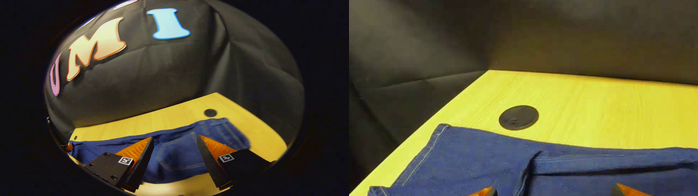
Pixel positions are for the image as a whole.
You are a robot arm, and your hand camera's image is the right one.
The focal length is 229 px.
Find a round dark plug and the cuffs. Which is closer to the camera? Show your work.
Round dark plug: pixel (518, 116), depth ~ 29.9 cm
Cuffs: pixel (395, 194), depth ~ 17.3 cm
Depths: 17.3 < 29.9
Closer to the camera: cuffs
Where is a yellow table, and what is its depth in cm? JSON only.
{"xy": [667, 104], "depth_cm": 29.0}
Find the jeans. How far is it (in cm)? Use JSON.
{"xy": [671, 185], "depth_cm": 16.5}
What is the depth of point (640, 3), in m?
0.270
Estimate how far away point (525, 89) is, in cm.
36.6
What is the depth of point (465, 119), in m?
0.306
